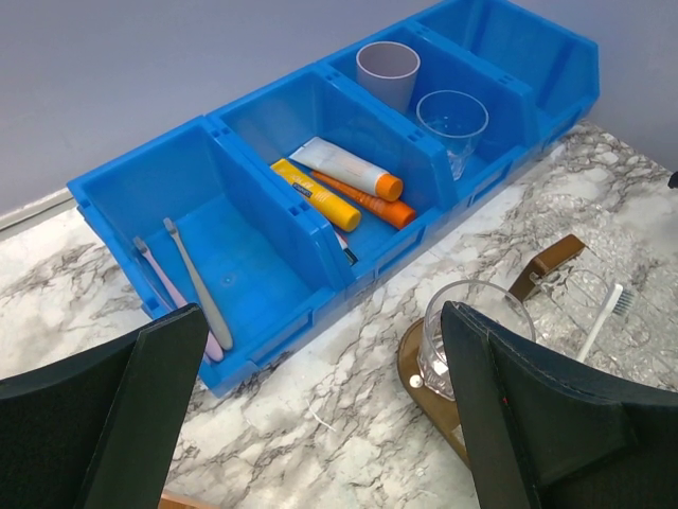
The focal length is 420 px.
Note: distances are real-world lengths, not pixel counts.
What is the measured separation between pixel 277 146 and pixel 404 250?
22.2 centimetres

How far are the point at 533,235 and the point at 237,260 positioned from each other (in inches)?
13.88

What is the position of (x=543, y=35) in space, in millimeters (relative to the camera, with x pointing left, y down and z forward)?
(-274, -306, 560)

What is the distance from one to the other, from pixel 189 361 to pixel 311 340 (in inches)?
11.83

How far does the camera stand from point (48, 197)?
527 millimetres

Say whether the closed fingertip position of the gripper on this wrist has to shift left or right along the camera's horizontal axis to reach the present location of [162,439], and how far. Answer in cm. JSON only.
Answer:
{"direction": "left", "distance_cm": 4.2}

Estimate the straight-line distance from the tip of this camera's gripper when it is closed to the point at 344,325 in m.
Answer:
0.293

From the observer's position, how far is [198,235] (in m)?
0.490

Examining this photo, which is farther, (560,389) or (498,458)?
(498,458)

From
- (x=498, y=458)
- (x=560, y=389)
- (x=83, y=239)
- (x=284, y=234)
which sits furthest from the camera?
(x=83, y=239)

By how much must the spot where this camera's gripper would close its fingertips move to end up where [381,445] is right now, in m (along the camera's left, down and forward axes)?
(-0.043, 0.150, 0.226)

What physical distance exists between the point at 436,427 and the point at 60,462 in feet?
1.113

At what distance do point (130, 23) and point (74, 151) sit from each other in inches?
6.70

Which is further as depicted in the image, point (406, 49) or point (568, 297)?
point (406, 49)

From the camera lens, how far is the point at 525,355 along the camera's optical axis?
0.306ft

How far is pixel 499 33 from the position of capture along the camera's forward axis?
0.608m

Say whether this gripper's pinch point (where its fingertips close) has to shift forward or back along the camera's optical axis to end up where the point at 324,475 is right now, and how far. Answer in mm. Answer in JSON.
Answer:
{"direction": "forward", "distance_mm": 213}

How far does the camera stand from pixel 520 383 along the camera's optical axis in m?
0.087

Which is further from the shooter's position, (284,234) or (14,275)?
(14,275)

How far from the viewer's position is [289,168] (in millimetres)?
537

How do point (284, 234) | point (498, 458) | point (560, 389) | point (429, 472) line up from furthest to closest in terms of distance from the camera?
point (284, 234) > point (429, 472) > point (498, 458) > point (560, 389)

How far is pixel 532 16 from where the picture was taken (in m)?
0.560

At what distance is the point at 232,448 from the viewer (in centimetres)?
37.3

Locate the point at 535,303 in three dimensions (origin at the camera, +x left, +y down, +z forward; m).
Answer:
(-0.210, 0.047, 0.451)

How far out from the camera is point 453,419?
357mm

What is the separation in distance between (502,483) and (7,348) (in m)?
0.502

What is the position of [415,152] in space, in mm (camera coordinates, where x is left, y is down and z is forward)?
(-76, -112, 431)
